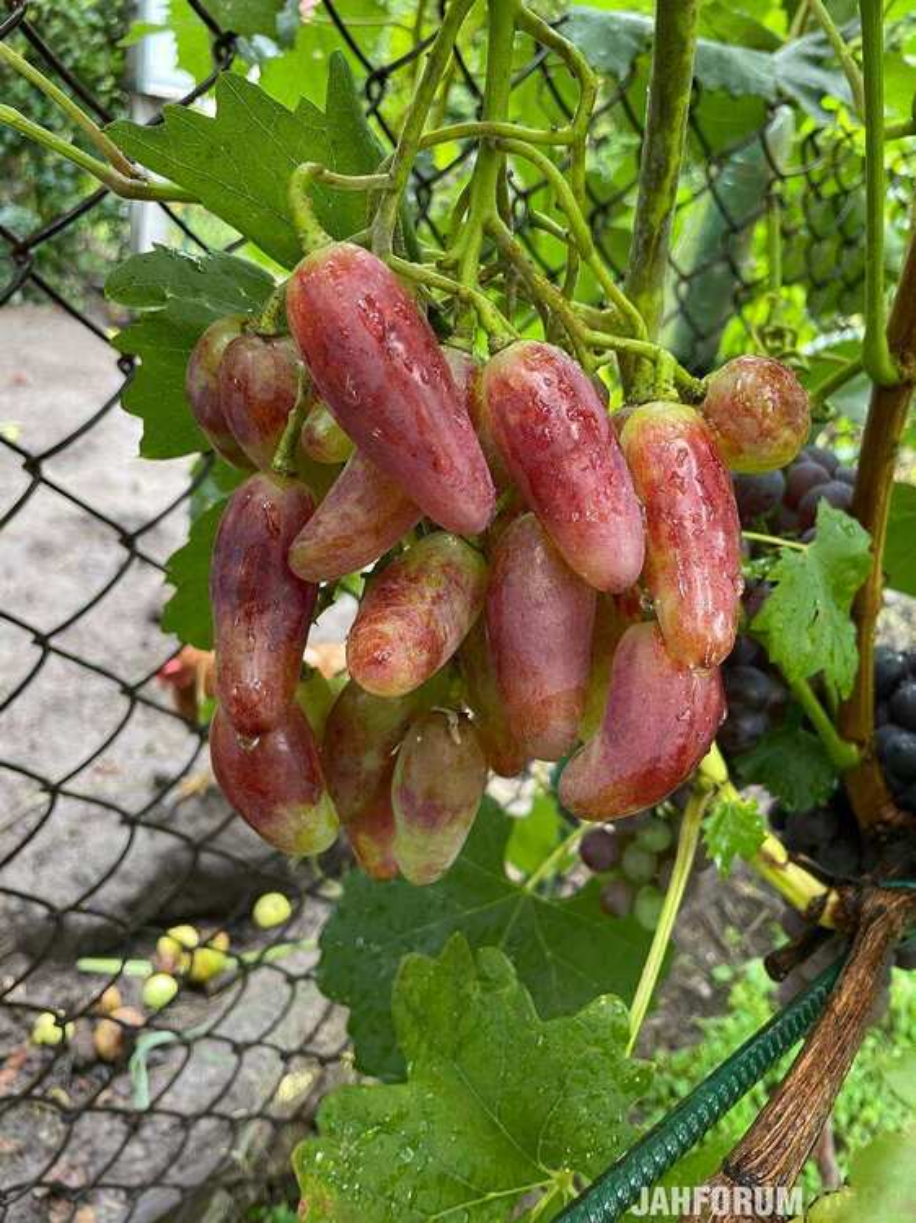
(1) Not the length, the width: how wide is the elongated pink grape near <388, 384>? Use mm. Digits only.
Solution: 16
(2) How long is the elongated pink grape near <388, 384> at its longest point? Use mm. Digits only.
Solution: 41
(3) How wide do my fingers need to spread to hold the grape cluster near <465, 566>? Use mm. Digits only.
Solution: 79
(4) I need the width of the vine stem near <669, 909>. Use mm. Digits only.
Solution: 3
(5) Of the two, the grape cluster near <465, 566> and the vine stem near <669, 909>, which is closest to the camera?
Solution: grape cluster
